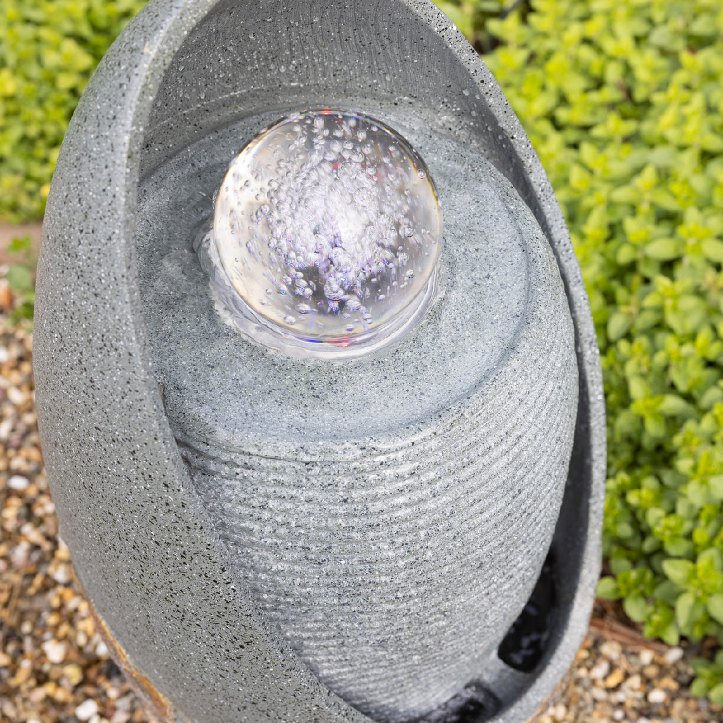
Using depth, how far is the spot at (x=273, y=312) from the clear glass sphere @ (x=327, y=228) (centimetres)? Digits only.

4.4

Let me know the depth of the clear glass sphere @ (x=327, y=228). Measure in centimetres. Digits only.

53.9

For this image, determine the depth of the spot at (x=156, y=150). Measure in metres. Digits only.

0.617

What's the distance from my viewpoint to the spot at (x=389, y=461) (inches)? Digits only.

21.0

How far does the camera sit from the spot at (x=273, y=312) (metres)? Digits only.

0.555

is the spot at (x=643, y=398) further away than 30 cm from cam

Yes

